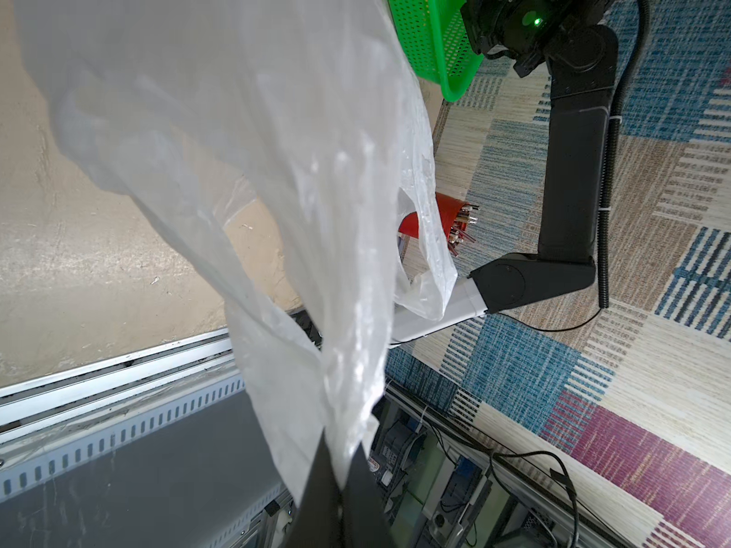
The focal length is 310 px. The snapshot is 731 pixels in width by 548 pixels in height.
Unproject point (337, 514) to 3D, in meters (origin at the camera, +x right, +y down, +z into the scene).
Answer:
(-0.006, 0.049, 0.068)

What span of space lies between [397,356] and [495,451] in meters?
0.33

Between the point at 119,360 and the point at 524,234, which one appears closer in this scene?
the point at 119,360

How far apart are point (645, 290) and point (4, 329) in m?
0.92

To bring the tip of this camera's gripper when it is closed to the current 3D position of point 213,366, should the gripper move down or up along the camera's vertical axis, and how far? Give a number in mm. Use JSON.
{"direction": "down", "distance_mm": 79}

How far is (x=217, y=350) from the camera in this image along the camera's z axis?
435mm

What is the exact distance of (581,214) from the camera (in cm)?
37.9

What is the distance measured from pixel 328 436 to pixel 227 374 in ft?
1.48

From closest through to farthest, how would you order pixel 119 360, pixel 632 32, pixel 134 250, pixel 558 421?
pixel 134 250 → pixel 119 360 → pixel 632 32 → pixel 558 421

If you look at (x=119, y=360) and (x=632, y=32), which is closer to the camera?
(x=119, y=360)

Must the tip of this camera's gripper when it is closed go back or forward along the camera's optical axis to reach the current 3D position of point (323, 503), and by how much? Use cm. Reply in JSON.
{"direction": "back", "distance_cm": 3.0}

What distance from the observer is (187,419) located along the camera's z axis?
43.4cm

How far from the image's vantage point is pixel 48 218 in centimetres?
23.9

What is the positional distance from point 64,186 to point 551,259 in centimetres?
51.8

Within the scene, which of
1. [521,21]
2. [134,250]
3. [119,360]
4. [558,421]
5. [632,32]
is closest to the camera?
[134,250]

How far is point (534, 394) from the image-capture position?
74.7cm

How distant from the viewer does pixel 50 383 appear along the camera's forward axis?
0.28 meters

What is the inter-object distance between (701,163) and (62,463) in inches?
39.64

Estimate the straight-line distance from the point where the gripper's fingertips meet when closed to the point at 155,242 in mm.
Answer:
322

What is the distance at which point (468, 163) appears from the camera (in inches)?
30.93

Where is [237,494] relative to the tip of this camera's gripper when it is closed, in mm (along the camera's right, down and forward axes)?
(-248, 359, 502)

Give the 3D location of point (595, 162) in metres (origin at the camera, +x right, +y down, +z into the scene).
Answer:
(0.258, -0.118, 0.362)

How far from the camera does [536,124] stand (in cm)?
69.4

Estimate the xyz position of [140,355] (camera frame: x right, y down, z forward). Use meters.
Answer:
(-0.267, 0.090, 0.346)

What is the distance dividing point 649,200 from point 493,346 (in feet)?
1.34

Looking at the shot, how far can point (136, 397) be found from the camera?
360 mm

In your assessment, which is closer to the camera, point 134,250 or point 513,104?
point 134,250
